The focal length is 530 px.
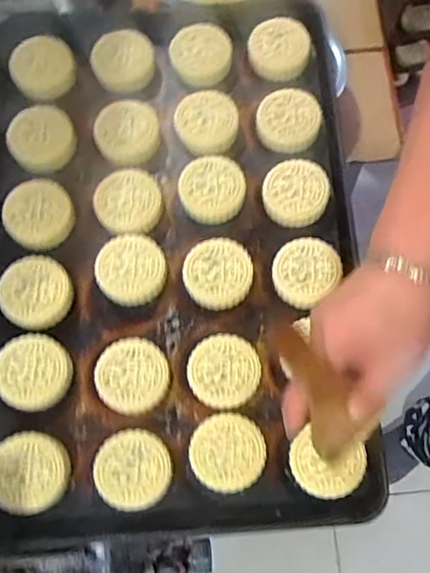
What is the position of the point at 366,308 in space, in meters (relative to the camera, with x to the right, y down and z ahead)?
(0.104, 0.016, 0.356)

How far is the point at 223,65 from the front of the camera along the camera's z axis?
64.6 cm

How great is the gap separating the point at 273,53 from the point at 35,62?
274 millimetres

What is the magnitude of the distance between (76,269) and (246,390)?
23.4 cm

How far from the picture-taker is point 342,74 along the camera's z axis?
0.78 metres

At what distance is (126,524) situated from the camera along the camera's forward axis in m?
0.47

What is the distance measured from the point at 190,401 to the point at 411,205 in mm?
294

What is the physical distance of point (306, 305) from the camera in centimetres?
54.1

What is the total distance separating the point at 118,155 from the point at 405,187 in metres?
0.37

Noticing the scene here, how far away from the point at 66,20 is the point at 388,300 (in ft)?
1.79

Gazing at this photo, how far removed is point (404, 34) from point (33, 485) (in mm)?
1069

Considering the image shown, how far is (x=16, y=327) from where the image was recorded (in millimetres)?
551

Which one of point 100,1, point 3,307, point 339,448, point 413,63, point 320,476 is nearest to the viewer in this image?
point 339,448

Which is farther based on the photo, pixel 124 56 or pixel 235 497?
pixel 124 56

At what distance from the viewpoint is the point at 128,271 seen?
0.56 meters

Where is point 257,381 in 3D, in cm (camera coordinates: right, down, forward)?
(4.2, 9.5, 51.1)

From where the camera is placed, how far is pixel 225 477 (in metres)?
0.48

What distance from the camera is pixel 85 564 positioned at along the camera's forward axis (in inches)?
19.33

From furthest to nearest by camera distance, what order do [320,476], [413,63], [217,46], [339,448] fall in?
[413,63], [217,46], [320,476], [339,448]

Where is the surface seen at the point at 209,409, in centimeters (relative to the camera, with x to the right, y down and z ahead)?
(-0.5, 12.5, 52.2)

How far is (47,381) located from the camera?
1.717 feet

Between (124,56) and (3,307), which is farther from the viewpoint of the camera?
(124,56)
